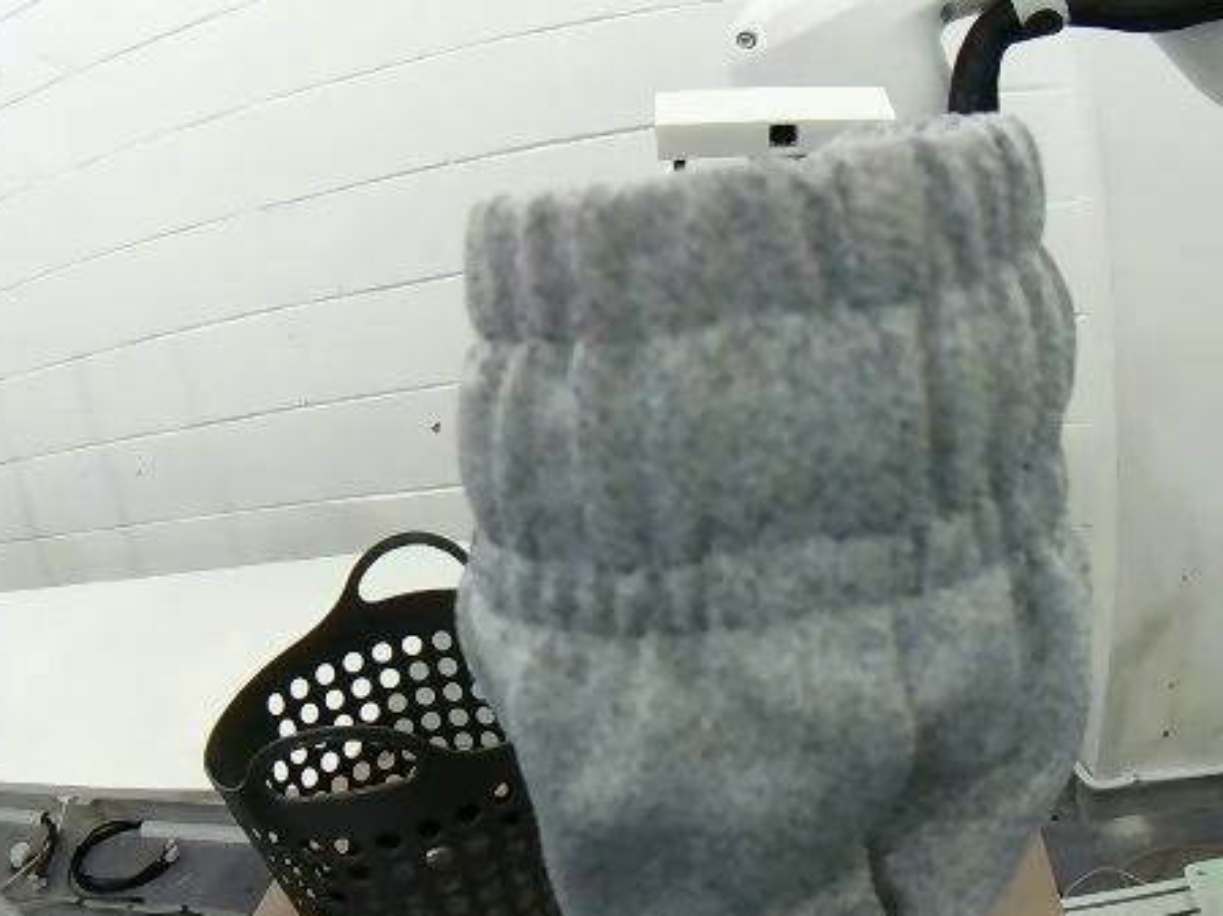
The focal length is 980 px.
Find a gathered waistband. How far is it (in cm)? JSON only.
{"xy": [781, 384], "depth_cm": 7.0}
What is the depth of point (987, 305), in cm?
7.0
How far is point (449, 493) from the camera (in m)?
1.779
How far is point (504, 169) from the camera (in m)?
1.580
